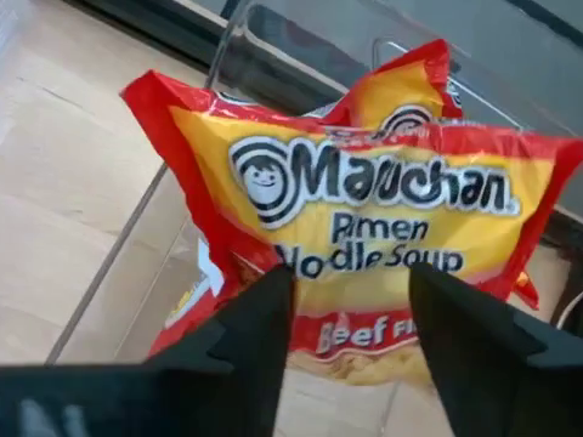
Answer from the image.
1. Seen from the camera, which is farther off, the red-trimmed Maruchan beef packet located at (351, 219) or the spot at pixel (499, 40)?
Looks like the spot at pixel (499, 40).
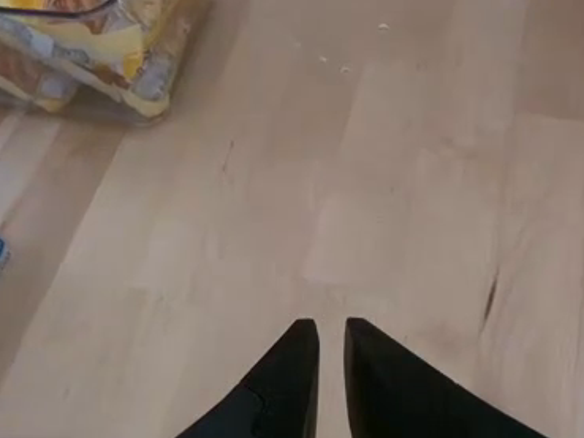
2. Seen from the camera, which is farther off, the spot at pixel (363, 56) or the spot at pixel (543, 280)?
Looks like the spot at pixel (363, 56).
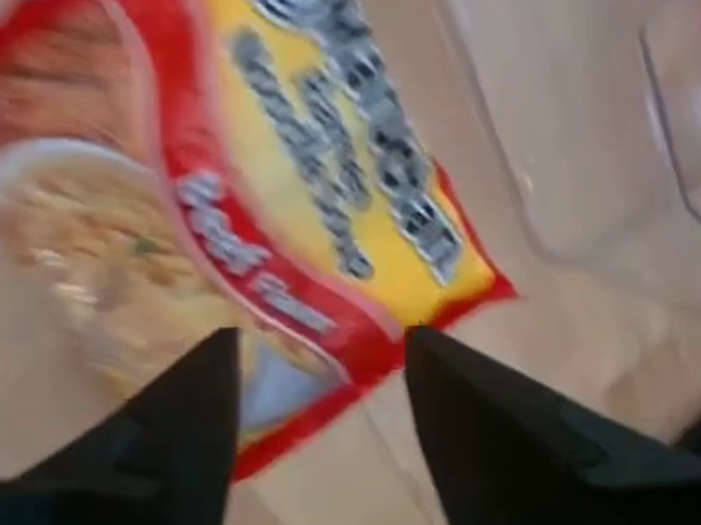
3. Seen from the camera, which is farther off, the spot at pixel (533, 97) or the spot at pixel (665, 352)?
Looks like the spot at pixel (665, 352).
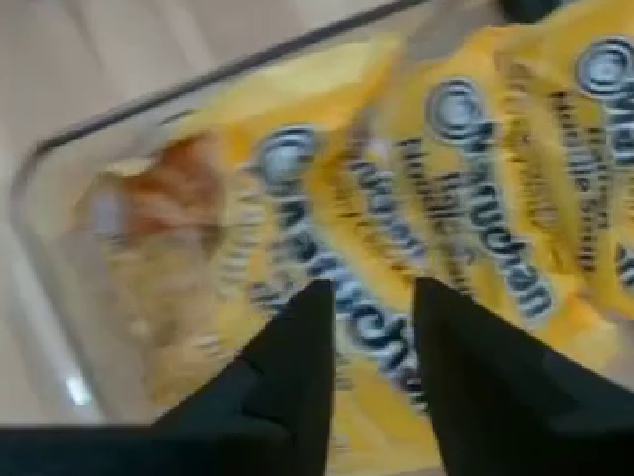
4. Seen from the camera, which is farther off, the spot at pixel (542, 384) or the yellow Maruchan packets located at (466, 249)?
Looks like the yellow Maruchan packets located at (466, 249).
